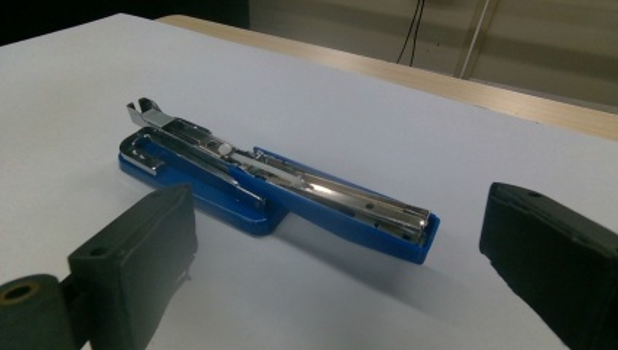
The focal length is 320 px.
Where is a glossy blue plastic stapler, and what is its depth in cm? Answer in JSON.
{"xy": [254, 185], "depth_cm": 17.9}
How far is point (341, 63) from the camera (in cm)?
42.2
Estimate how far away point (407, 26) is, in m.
1.280
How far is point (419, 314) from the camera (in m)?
0.151
